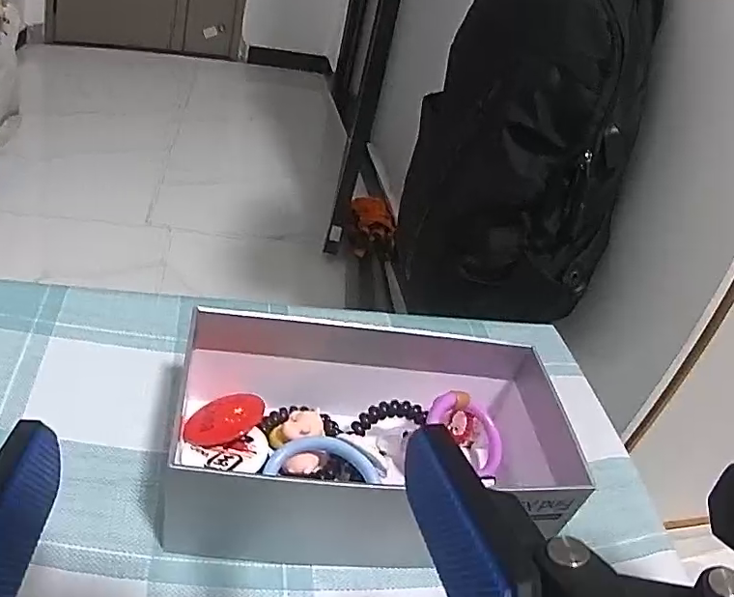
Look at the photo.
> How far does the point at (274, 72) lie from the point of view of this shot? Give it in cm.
235
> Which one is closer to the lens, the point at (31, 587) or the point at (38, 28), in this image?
point at (31, 587)
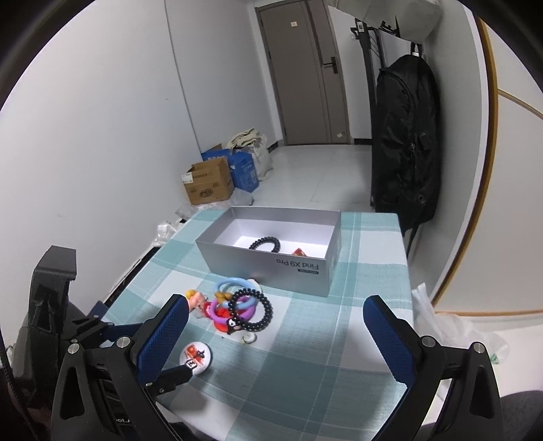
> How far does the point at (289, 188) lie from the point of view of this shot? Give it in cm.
152
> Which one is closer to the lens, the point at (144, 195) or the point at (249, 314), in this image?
point at (249, 314)
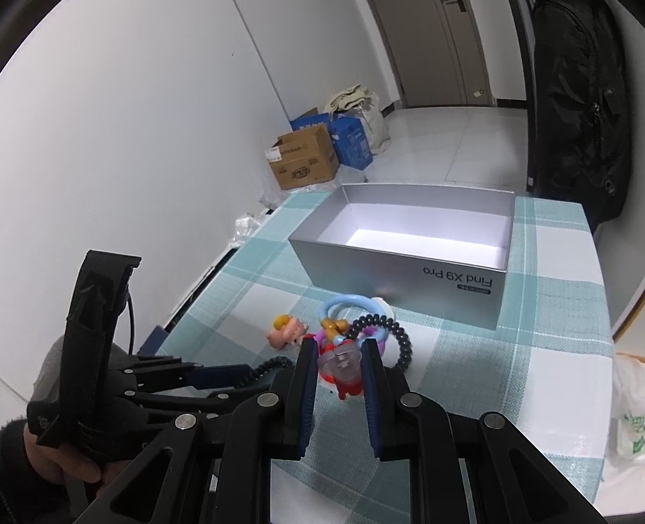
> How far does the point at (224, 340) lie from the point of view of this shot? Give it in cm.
27
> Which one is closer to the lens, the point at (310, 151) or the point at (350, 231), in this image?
point at (350, 231)
